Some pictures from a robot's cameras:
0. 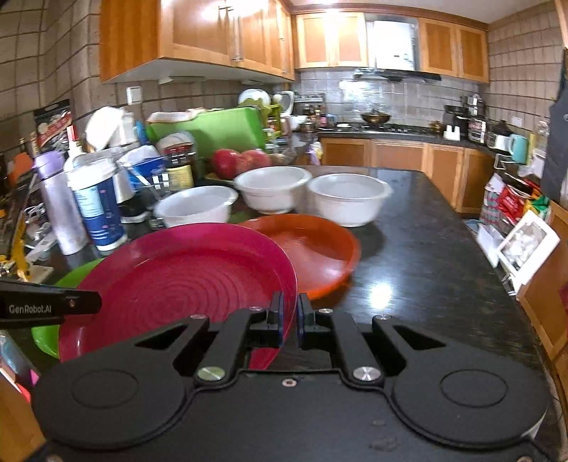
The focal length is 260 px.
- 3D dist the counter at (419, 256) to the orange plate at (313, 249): 15.1 centimetres
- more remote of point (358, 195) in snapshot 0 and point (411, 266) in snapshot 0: point (358, 195) in snapshot 0
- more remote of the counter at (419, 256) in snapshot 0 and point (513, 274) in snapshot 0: point (513, 274) in snapshot 0
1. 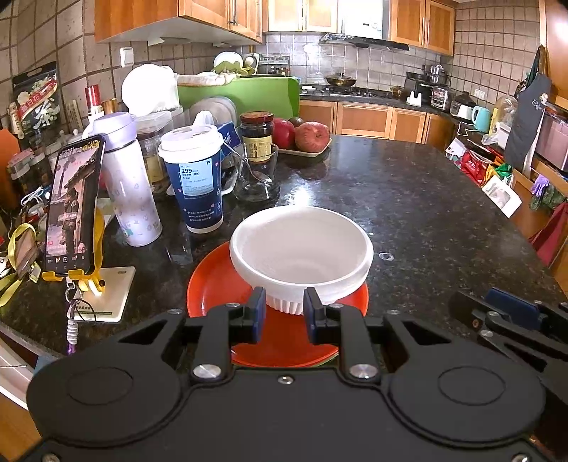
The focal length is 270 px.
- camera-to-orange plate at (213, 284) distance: 30.6 centimetres
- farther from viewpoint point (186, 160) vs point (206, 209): point (206, 209)
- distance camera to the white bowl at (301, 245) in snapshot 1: 28.1 centimetres
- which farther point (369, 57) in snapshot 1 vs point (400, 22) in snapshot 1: point (369, 57) in snapshot 1
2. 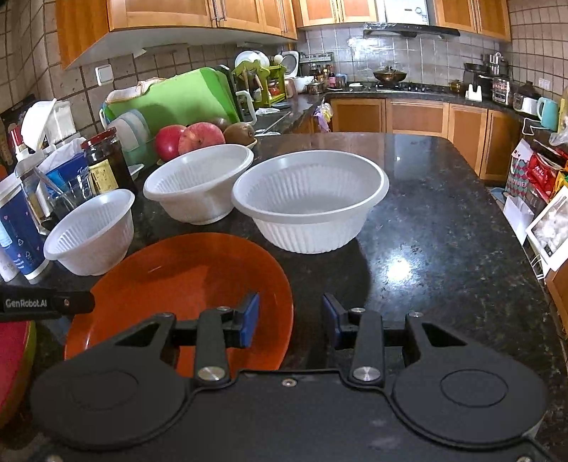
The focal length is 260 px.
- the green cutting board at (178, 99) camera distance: 54.9 centimetres
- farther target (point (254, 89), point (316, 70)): point (316, 70)
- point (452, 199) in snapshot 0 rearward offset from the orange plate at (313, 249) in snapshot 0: 220.0 centimetres
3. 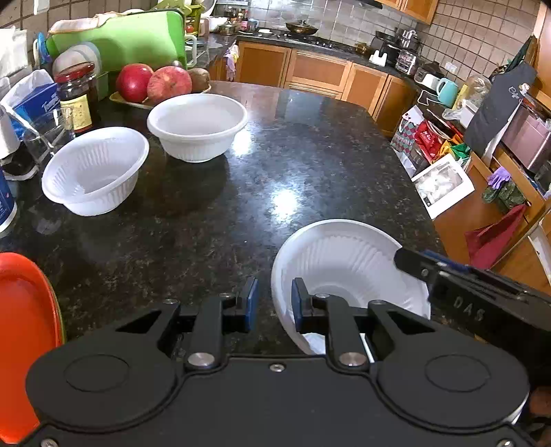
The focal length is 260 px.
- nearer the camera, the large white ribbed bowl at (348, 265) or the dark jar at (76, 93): the large white ribbed bowl
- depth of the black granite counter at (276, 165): 35.8 centimetres
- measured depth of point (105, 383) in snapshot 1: 4.6 centimetres
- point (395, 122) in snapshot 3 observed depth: 263.3 centimetres
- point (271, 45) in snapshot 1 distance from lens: 263.8 centimetres
